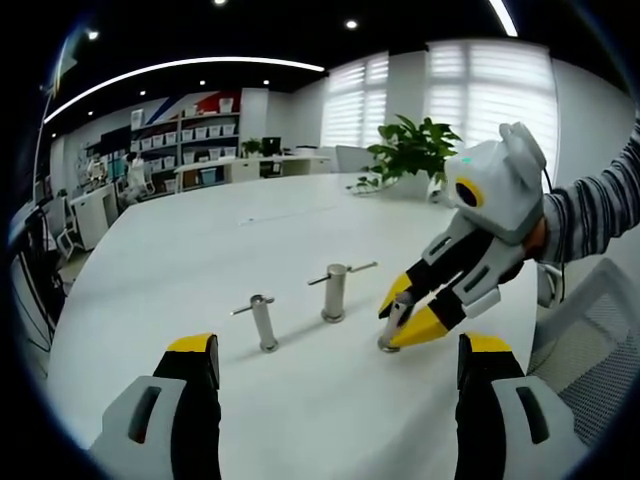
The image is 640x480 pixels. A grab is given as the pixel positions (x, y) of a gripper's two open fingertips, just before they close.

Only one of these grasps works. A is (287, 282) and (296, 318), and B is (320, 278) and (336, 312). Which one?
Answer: B

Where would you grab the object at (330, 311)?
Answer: [[291, 301], [365, 290]]

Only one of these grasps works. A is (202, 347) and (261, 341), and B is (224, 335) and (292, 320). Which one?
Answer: B

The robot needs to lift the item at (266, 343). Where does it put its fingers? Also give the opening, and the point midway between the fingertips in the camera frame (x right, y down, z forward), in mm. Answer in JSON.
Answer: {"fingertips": [[229, 327], [286, 320]], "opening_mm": 54, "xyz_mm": [-68, 72, 171]}

